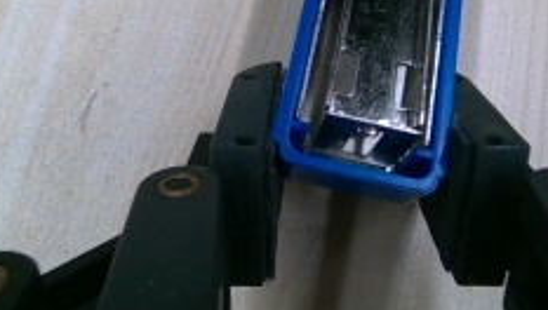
> the blue stapler at (384, 3) or the point at (365, 233) nearer to camera
a. the point at (365, 233)
b. the blue stapler at (384, 3)
b
> is the camera less than 100 millimeters away from the point at (377, 156)
a. Yes
b. No
a
> What distance separates the blue stapler at (384, 3) from the point at (438, 144)?
a. 26 millimeters
b. 66 millimeters
c. 41 millimeters
a
> Let me know the depth of the point at (111, 12).
a. 258 millimeters
b. 559 millimeters
c. 119 millimeters
d. 1210 millimeters
c
> The point at (528, 83) — depth?
a. 274 millimeters
b. 117 millimeters
c. 420 millimeters
d. 179 millimeters
b
> Please estimate how far the point at (377, 156) lies from the point at (528, 83).
a. 512 millimeters
b. 249 millimeters
c. 121 millimeters
d. 59 millimeters
d
